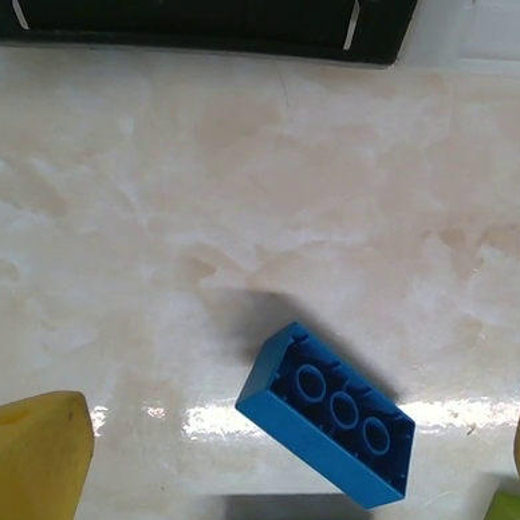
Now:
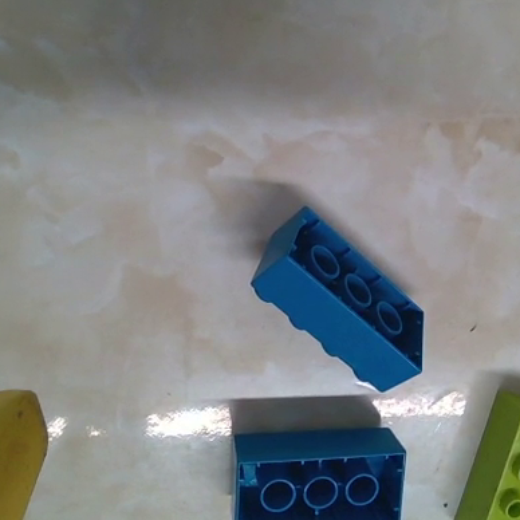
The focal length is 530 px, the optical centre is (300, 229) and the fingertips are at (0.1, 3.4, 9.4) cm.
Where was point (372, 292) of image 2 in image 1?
[360, 408]
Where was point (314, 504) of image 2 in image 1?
out of view
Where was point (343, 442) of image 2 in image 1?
out of view
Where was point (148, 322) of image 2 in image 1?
[141, 422]
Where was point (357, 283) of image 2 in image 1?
[345, 399]
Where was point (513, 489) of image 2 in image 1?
out of view
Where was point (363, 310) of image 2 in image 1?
[347, 433]
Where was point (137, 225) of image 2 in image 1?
[131, 333]
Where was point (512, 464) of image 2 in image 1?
out of view
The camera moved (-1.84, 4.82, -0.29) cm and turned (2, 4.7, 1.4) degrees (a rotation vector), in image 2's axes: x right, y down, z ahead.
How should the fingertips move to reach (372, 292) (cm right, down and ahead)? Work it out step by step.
In image 1: (360, 408)
Lens distortion: small
Without the rotation = (360, 408) rotated by (-2, -4.7, -1.4) degrees = (321, 427)
Disparity in y = 427 - 292 = 135 px
Pixels from centre = 427 - 229 = 198 px
Depth = (focal length * move down - pixels from centre * move ahead) / disparity = (530 * 4.82 - 198 * (-0.29)) / 135 = (2554.6 - (-57.42)) / 135 = 2612.02 / 135 = 19.3 cm
Right of the camera = (x - centre x) * depth / focal length = (372 - 300) * 19.3 / 530 = 2.6 cm
Down from the camera = (y - centre y) * depth / focal length = (292 - 229) * 19.3 / 530 = 2.3 cm
Offset = (right, down, depth) - fingertips = (2.6, 2.3, 19.3) - (0.1, 3.4, 9.4) = (2.5, -1.1, 9.9) cm
If I closed now, would that point be between the fingertips? no
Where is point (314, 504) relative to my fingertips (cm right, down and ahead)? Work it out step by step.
In image 1: out of view, so can't triangulate
Depth: about 19.2 cm
Right of the camera = (x - centre x) * depth / focal length = (314 - 300) * 19.2 / 530 = 0.5 cm
Down from the camera = (y - centre y) * depth / focal length = (504 - 229) * 19.2 / 530 = 10.0 cm
Offset = (right, down, depth) - fingertips = (0.5, 10.0, 19.2) - (0.1, 3.4, 9.4) = (0.4, 6.6, 9.8) cm
If I closed now, would that point be between the fingertips? no
